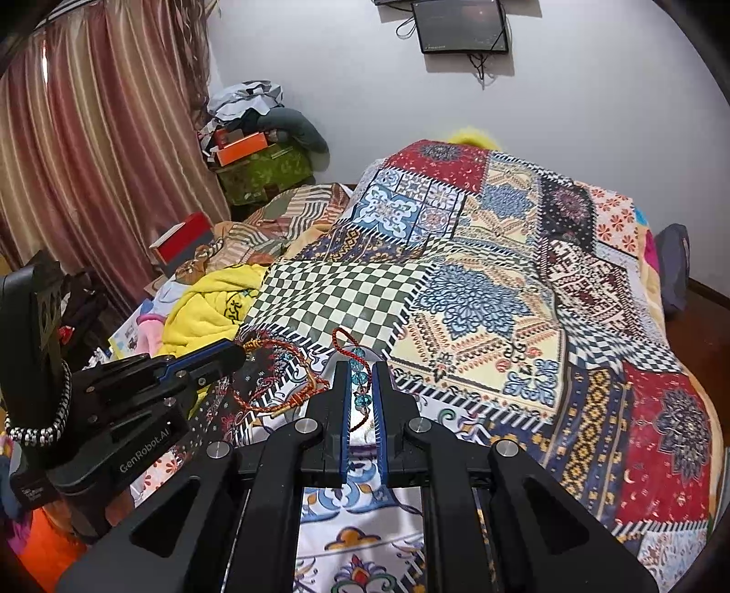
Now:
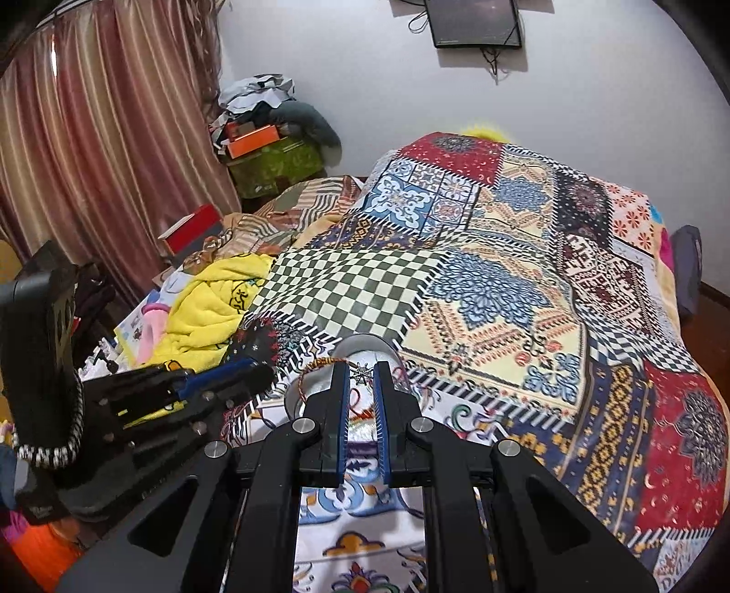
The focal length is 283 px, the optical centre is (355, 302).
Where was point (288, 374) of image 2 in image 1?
[285, 384]
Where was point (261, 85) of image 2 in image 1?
[250, 91]
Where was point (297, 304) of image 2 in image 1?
[291, 317]
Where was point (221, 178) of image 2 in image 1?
[210, 185]
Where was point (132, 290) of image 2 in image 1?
[124, 299]
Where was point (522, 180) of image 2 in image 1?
[507, 187]
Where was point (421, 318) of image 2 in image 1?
[408, 329]
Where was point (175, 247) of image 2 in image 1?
[167, 256]
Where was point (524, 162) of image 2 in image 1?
[510, 169]
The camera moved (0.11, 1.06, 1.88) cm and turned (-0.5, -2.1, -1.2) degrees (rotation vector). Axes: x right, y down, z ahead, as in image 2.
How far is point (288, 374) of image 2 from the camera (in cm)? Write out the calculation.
In image 1: (285, 384)
Lens distortion: small
Without the rotation = (285, 384) rotated by (0.5, 2.1, 1.2) degrees = (294, 379)
Shift in x = 294 - 288 = 6 px, too small to triangulate
Depth by eye: about 26.2 cm
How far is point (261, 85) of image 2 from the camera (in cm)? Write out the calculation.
In image 1: (250, 91)
Lens distortion: too large to triangulate
Depth by eye: about 116.6 cm
